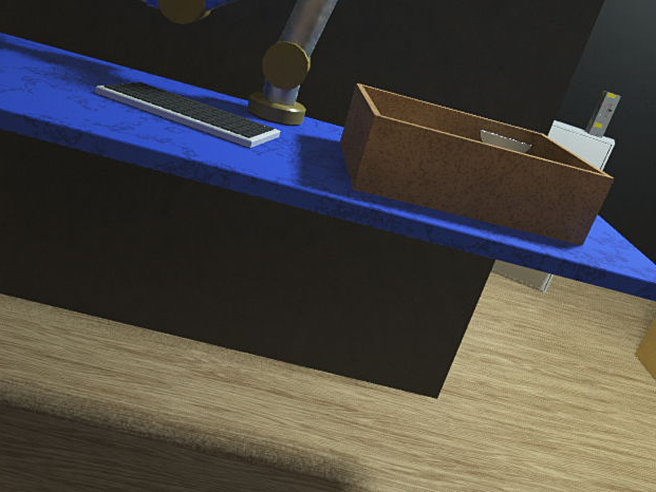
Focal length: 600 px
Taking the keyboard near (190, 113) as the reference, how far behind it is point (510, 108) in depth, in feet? By about 1.9 ft.
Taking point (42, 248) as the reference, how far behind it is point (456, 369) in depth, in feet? By about 1.3 ft.
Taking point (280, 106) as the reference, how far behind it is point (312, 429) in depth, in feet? By about 1.6 ft.
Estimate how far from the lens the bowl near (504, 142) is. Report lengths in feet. That's 3.6 ft.
